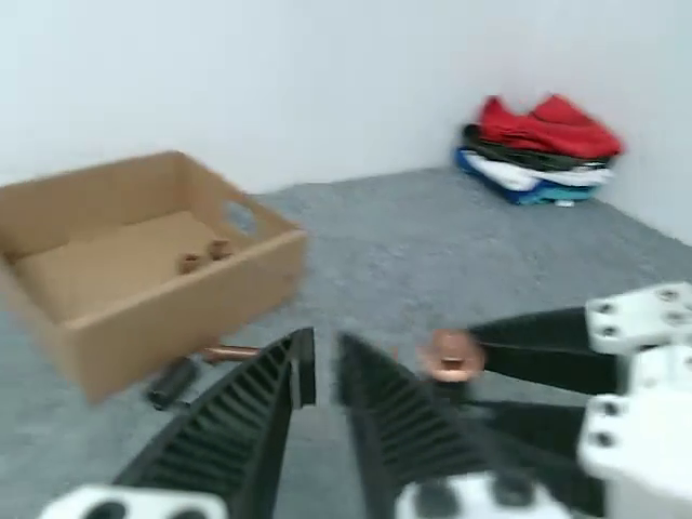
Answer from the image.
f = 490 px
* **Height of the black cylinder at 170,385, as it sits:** 1.6 centimetres.
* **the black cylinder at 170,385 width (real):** 1.8 centimetres.
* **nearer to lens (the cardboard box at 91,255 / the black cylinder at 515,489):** The black cylinder.
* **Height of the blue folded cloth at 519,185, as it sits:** 4.6 centimetres.
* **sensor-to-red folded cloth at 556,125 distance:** 68.3 centimetres.
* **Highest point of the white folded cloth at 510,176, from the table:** 4.7 centimetres.
